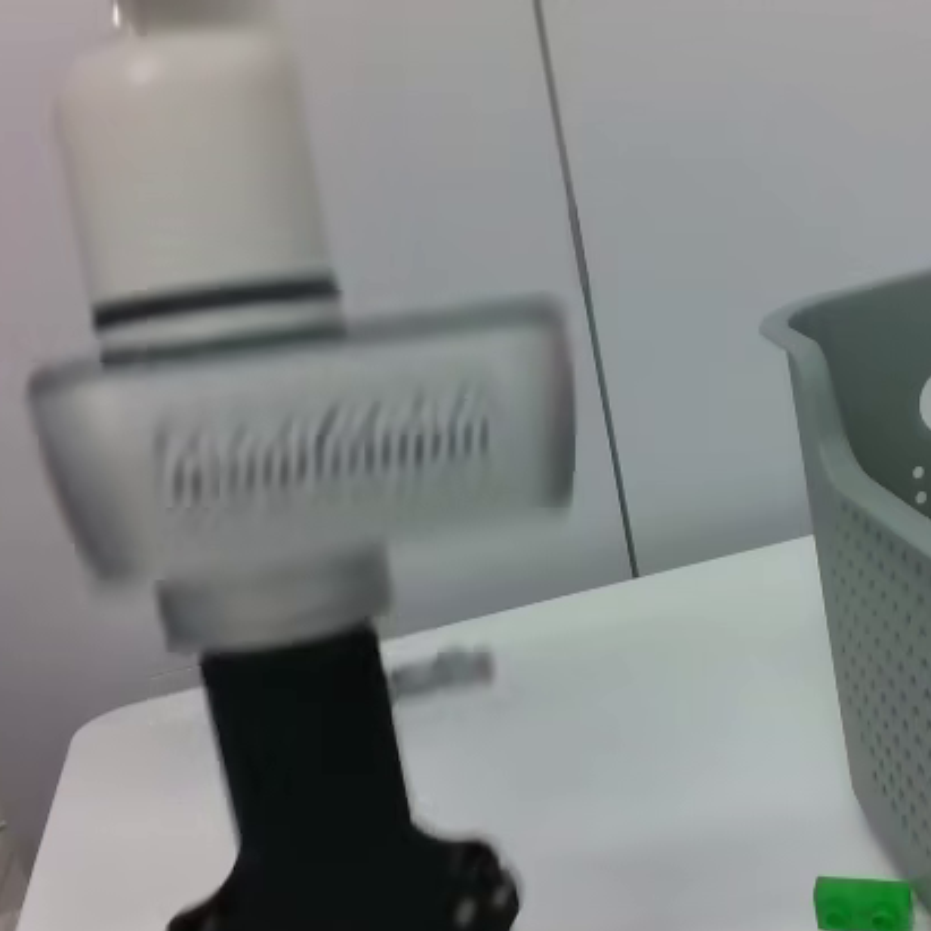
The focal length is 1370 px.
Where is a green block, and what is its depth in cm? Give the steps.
Position in the image: (877, 907)
Edges: (813, 904), (910, 910)
Size in the image = sqrt((910 - 813)**2 + (910 - 904)**2) = 97 px
Real size ~ 3.1 cm
Distance from the camera = focal length * real size / size in the image = 1370 * 3.1 / 97 = 43.8 cm
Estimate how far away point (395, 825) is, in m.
0.345
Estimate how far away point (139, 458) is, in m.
0.289
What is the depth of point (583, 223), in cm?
71.5
